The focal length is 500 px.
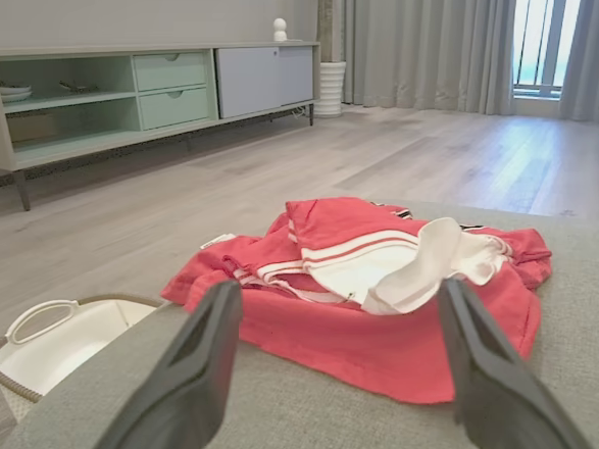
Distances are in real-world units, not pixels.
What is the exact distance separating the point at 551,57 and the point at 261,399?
3.988 m

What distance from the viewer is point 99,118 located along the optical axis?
7.013ft

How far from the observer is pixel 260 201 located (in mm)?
1797

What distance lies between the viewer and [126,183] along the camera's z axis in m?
2.039

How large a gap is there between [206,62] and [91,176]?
72.0 centimetres

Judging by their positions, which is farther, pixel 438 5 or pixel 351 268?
pixel 438 5

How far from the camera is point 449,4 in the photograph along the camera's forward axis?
3675mm

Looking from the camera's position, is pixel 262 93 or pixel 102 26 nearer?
pixel 102 26

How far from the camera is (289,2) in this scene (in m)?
3.426

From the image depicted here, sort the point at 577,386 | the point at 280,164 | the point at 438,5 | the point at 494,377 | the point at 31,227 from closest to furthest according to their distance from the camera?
the point at 494,377 → the point at 577,386 → the point at 31,227 → the point at 280,164 → the point at 438,5

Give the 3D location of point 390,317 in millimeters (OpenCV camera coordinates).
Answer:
(53, 55, 285)

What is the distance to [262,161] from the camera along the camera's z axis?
235.1 centimetres

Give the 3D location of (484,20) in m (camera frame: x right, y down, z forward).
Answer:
(1.337, -1.474, 3.588)

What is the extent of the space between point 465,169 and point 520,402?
2.242 metres

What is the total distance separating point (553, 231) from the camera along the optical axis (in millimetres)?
455

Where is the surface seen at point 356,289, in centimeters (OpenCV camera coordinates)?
(3.6, 4.1, 31.3)

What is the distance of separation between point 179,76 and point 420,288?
6.990ft

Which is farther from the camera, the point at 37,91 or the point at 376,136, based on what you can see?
the point at 376,136

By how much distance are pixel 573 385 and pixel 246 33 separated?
315.2 cm

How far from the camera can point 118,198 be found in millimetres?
1864

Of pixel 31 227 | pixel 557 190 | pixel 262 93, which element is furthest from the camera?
pixel 262 93

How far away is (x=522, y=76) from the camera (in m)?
3.680

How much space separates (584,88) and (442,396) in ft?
12.419
